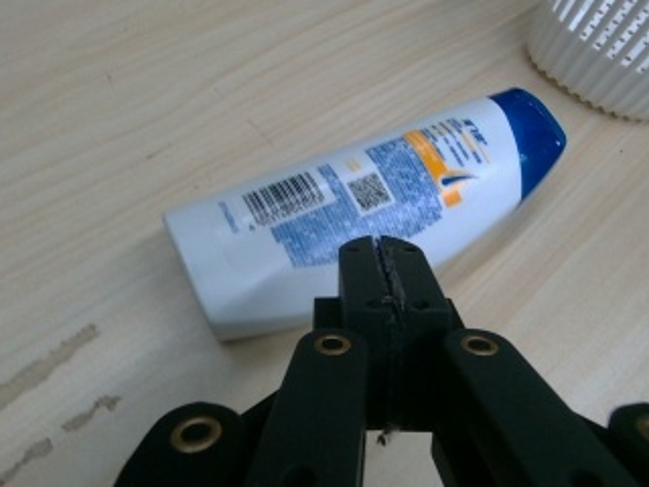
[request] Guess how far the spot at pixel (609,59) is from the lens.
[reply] approximately 21.2 centimetres
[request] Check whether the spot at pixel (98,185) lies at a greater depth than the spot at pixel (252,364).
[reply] yes
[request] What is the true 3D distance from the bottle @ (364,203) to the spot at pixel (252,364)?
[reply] approximately 7.3 centimetres
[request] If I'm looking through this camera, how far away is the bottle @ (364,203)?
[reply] approximately 15.8 centimetres
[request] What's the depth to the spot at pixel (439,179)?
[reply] approximately 16.7 centimetres
